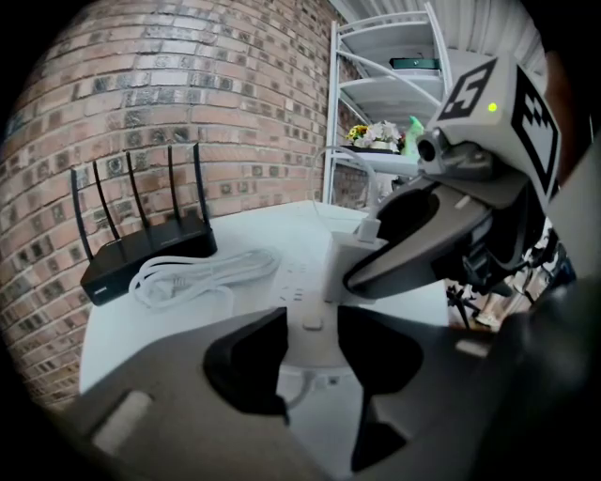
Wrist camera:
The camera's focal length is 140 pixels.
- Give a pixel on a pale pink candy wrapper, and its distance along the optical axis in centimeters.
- No pale pink candy wrapper in view, so I can't say.
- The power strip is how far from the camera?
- Somewhere near 11.0 cm.
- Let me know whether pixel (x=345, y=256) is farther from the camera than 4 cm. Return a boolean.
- True
